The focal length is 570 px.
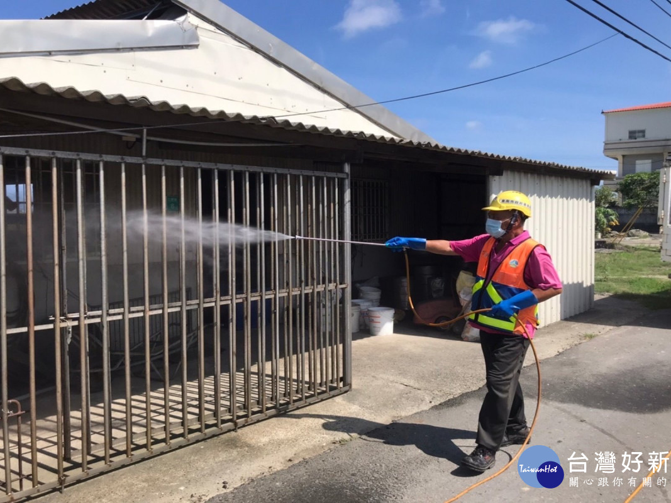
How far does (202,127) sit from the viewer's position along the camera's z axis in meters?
4.65

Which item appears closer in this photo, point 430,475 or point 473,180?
point 430,475

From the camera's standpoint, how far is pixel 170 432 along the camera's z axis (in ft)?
14.9

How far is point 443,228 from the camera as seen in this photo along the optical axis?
11.7 m

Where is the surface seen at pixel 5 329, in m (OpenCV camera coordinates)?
(-2.04, 0.48, 3.48)

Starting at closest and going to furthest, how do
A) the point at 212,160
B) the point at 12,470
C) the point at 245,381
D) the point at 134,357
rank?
the point at 12,470 → the point at 245,381 → the point at 134,357 → the point at 212,160

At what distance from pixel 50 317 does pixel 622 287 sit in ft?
46.2

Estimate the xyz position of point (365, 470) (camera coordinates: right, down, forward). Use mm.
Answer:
(222, 1645, 4244)

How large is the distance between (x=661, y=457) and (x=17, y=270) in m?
6.51

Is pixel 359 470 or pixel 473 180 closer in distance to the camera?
pixel 359 470

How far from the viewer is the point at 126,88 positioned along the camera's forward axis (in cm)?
692

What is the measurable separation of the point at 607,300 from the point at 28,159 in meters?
12.2

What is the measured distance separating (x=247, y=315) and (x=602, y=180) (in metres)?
9.01

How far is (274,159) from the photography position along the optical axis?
8788 mm

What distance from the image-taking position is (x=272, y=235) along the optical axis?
4.99m

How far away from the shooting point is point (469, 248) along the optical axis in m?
4.87

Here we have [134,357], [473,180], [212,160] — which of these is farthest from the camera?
[473,180]

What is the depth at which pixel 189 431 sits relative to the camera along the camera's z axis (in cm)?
472

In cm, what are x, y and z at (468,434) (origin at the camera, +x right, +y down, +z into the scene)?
(116, 160, 497)

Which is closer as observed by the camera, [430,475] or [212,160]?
[430,475]

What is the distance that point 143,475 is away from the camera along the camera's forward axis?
13.4ft

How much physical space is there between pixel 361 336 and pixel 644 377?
12.8ft

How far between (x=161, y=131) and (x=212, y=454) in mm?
2637
